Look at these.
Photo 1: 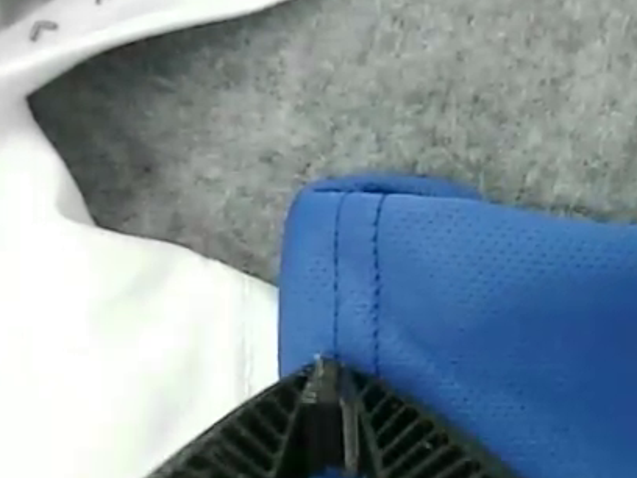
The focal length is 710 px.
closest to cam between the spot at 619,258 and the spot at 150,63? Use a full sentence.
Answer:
Looking at the spot at 619,258 and the spot at 150,63, what sits nearer the lens is the spot at 619,258.
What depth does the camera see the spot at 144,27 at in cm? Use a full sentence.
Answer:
Along the camera's viewing axis, the spot at 144,27 is 12.3 centimetres out.
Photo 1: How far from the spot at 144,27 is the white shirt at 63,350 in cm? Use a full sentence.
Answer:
The actual distance between the white shirt at 63,350 and the spot at 144,27 is close to 5.6 centimetres.
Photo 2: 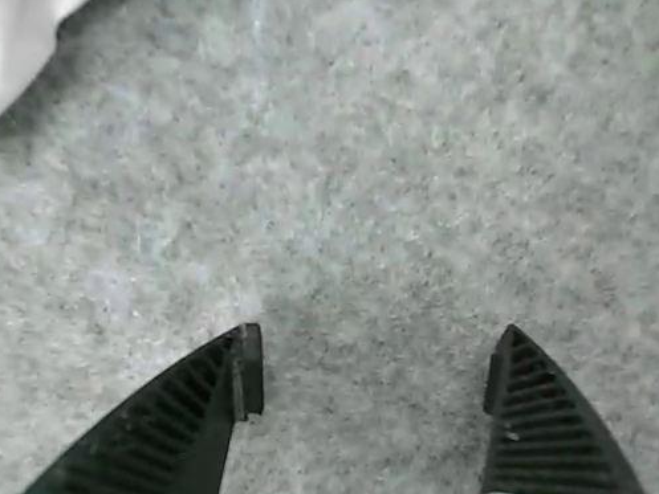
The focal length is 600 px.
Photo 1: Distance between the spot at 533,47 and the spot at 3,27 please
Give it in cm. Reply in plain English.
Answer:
Straight-line distance, the spot at 533,47 to the spot at 3,27: 9.6 centimetres.
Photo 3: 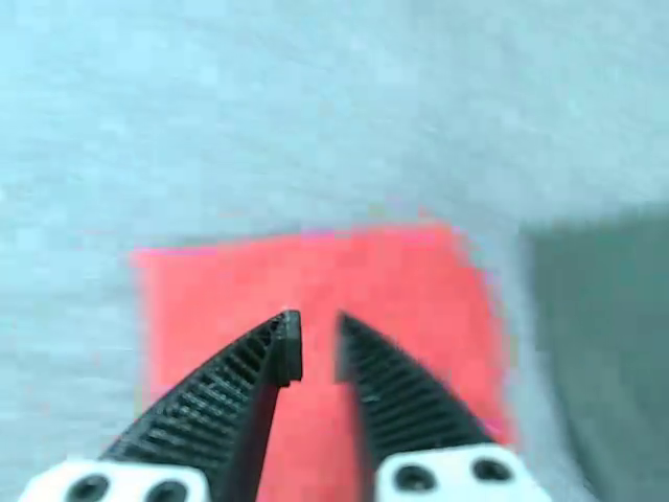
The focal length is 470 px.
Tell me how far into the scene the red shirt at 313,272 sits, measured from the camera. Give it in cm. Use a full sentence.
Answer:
The red shirt at 313,272 has a depth from the camera of 25.2 centimetres.
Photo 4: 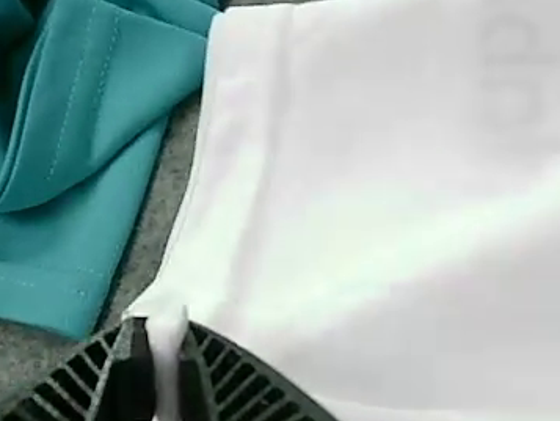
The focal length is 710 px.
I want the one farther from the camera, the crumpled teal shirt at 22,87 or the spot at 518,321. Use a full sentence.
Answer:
Comparing how far the crumpled teal shirt at 22,87 and the spot at 518,321 are from the camera, the farther is the crumpled teal shirt at 22,87.
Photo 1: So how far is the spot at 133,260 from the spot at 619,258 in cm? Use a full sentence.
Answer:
The distance of the spot at 133,260 from the spot at 619,258 is about 8.1 centimetres.
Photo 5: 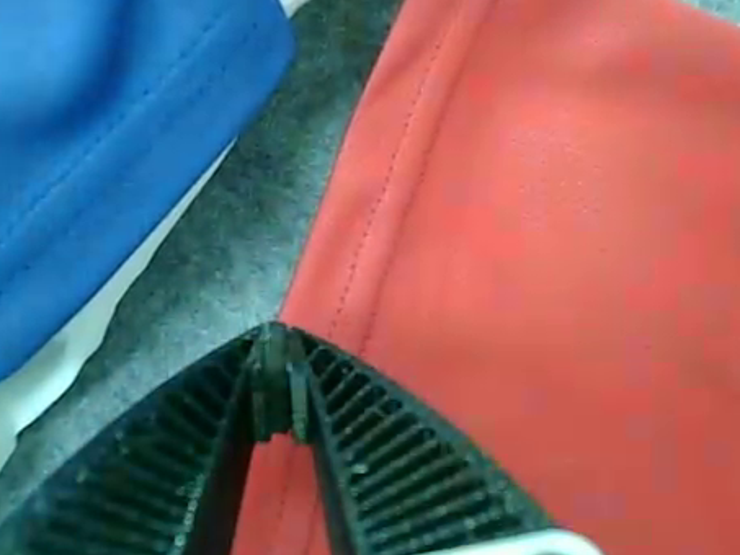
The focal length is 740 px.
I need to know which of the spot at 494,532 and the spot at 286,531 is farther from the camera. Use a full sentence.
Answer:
Checking the spot at 494,532 against the spot at 286,531, the farther from the camera turns out to be the spot at 286,531.
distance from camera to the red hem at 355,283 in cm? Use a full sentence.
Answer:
Seen from the camera, the red hem at 355,283 lies at a depth of 14.7 centimetres.
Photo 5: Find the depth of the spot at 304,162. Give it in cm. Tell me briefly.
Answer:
The spot at 304,162 sits 15.8 centimetres from the camera.
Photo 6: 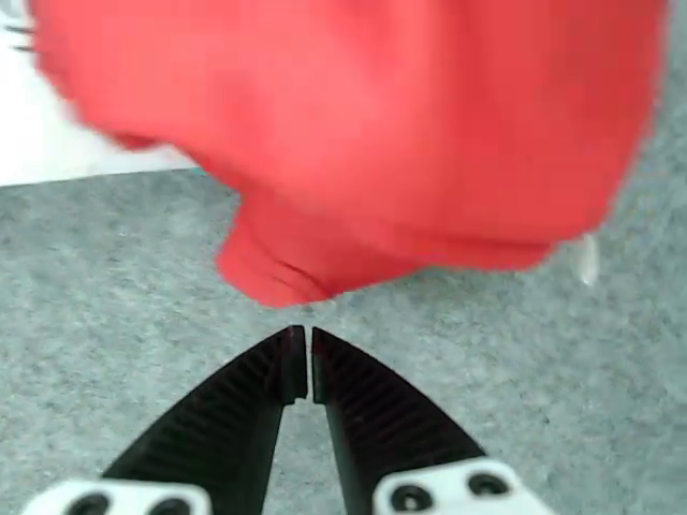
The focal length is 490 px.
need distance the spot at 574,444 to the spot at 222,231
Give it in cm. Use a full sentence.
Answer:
The estimated distance from the spot at 222,231 to the spot at 574,444 is 16.8 centimetres.
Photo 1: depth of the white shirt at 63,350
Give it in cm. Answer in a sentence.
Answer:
The camera's distance to the white shirt at 63,350 comes out to 12.3 centimetres.
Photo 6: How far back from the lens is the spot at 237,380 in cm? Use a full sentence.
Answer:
The estimated depth of the spot at 237,380 from the camera is 10.6 centimetres.
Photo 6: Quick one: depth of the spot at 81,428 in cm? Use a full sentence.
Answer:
Along the camera's viewing axis, the spot at 81,428 is 19.8 centimetres out.
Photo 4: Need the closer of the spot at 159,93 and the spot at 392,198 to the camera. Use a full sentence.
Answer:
Of the spot at 159,93 and the spot at 392,198, the lower depth value goes to the spot at 392,198.
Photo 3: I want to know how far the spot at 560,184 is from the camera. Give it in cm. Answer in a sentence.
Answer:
The camera's distance to the spot at 560,184 comes out to 28.6 centimetres.
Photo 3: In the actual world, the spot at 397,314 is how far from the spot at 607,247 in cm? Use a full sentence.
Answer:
The spot at 397,314 and the spot at 607,247 sit about 13.2 centimetres from each other.
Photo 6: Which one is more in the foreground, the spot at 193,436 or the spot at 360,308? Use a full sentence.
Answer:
From the camera's viewpoint, the closer of the spot at 193,436 and the spot at 360,308 is the spot at 193,436.
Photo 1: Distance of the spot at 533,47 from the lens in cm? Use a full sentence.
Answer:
The spot at 533,47 appears at a camera distance of 13.4 centimetres.
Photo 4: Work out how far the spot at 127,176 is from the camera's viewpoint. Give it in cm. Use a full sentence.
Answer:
Seen from the camera, the spot at 127,176 lies at a depth of 19.3 centimetres.
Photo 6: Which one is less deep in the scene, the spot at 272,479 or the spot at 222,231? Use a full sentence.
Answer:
Of the two, the spot at 272,479 and the spot at 222,231, the one nearest the camera is the spot at 222,231.
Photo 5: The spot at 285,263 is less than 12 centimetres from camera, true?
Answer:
no
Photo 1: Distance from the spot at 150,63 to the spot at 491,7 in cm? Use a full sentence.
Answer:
The straight-line distance between the spot at 491,7 and the spot at 150,63 is 6.5 centimetres.
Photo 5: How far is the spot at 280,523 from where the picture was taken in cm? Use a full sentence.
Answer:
Seen from the camera, the spot at 280,523 lies at a depth of 14.4 centimetres.
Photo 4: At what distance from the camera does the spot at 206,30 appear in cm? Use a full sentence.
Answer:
The spot at 206,30 has a depth from the camera of 19.9 centimetres.
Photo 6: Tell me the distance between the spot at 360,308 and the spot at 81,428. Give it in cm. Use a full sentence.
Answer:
The spot at 360,308 and the spot at 81,428 sit about 12.4 centimetres from each other.
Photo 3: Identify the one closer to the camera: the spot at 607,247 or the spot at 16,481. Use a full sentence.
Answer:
Between the spot at 607,247 and the spot at 16,481, the one that comes first in depth is the spot at 16,481.
